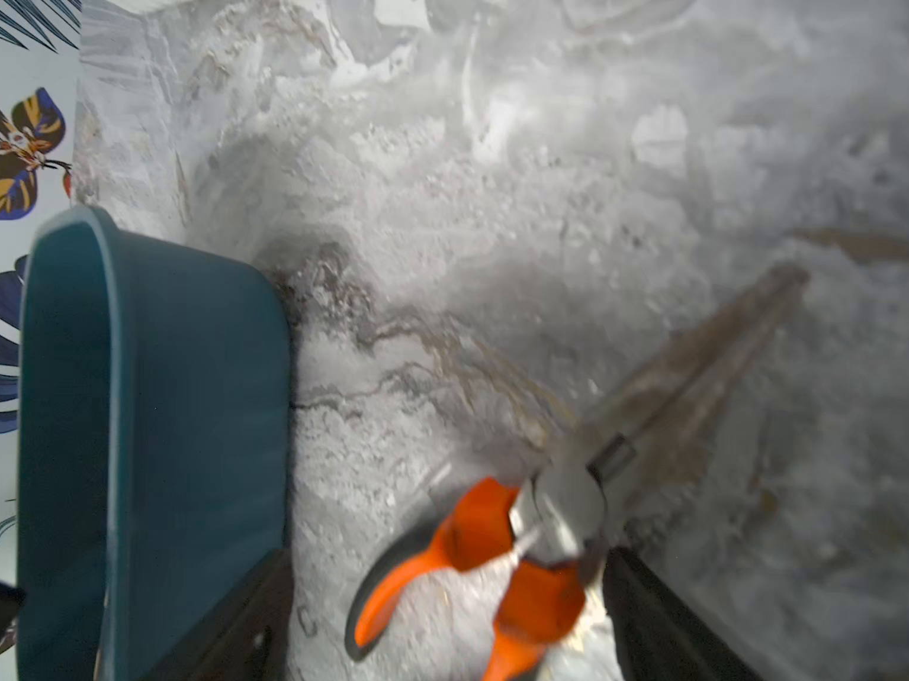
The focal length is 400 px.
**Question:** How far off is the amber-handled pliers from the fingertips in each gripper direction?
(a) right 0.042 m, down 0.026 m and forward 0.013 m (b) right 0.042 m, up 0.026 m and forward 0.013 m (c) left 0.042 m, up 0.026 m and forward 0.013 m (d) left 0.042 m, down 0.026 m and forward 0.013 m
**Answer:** (b)

